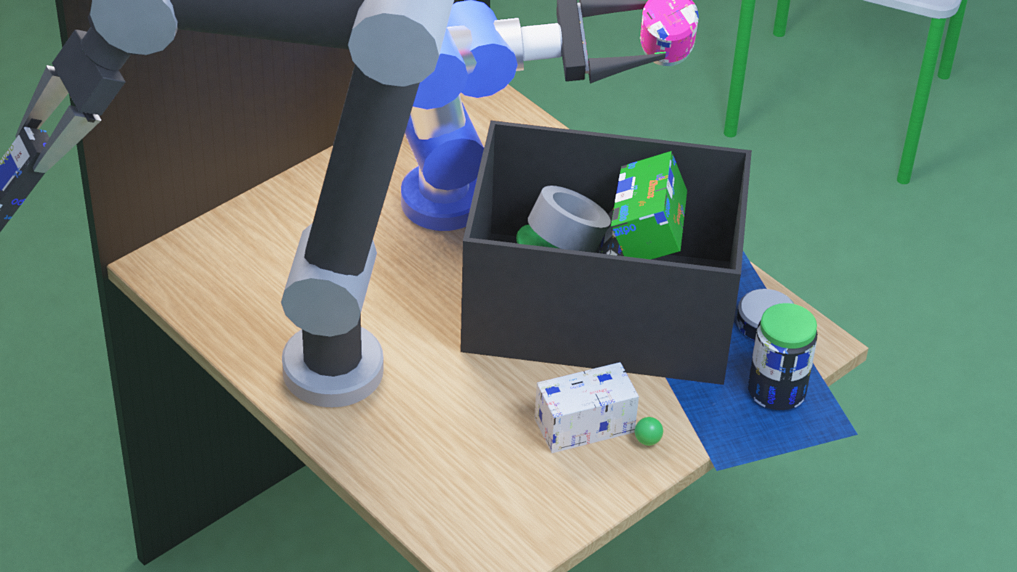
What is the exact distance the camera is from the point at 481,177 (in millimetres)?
2948

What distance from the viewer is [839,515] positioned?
3.738 metres

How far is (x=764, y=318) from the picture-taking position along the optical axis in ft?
9.442

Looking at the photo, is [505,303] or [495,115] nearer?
[505,303]

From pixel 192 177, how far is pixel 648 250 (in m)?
0.722

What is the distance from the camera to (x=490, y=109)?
133.85 inches

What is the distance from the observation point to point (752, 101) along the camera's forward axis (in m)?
4.562

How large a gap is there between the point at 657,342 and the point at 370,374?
0.405m

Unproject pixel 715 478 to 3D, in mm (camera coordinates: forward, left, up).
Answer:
(3789, -374, -349)

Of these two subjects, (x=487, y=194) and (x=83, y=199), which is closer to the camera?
(x=487, y=194)

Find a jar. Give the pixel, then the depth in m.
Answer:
[783, 356], 2.864 m

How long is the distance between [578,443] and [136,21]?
0.832 meters

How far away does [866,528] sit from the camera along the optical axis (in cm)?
371.9

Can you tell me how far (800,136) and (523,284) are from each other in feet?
5.666

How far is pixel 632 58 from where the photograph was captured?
3.099 meters

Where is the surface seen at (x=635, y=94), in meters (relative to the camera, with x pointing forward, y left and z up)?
(4.565, -0.277, 0.418)

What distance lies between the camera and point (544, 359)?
2994 mm

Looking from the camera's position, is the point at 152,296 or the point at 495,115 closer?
the point at 152,296
